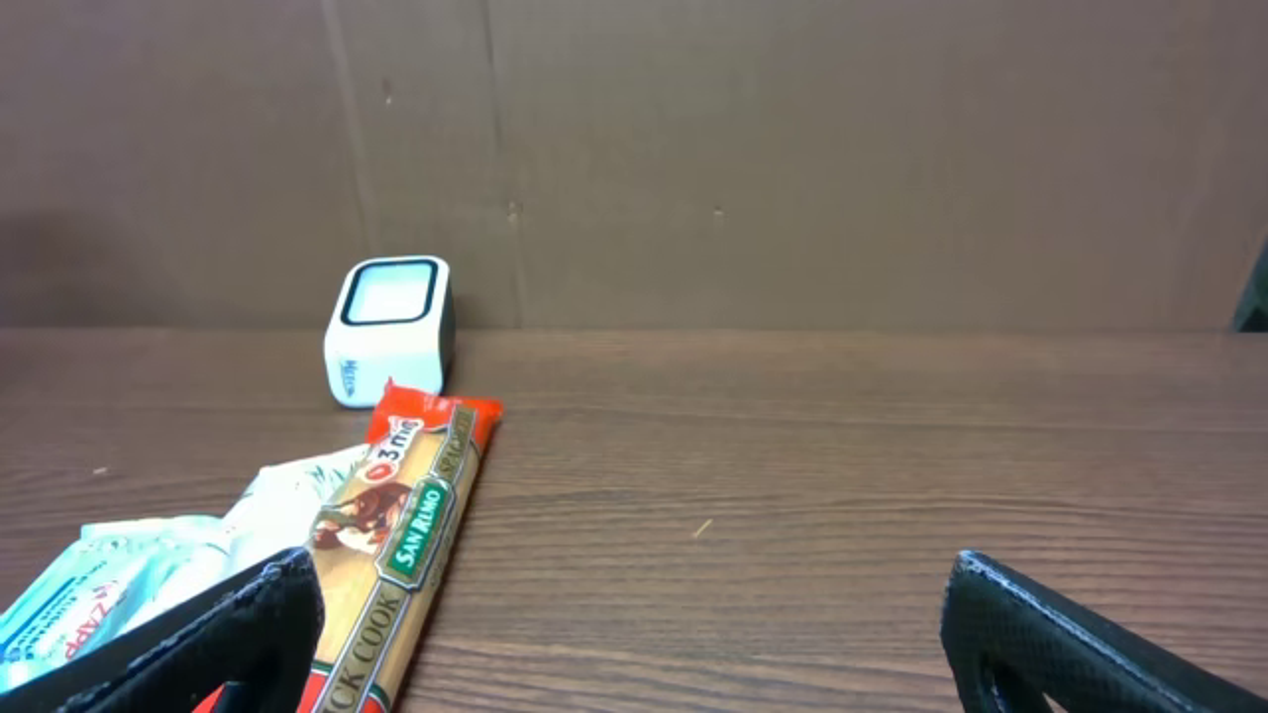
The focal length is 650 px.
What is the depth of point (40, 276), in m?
0.70
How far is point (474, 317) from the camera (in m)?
0.67
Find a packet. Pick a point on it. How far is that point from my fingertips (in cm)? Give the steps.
Where the fingertips would meet: pixel (626, 589), depth ≈ 9.5 cm
Packet: pixel (385, 527), depth ≈ 33.1 cm
Forward = object depth - fingertip depth = 33.1 - 9.5 = 23.6 cm
Right of the fingertips ≈ -12.5 cm
Down from the fingertips ≈ 5.5 cm
Straight-line distance = sqrt(forward^2 + right^2 + down^2) = sqrt(23.6^2 + (-12.5)^2 + 5.5^2) = 27.3 cm
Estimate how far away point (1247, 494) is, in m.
0.40
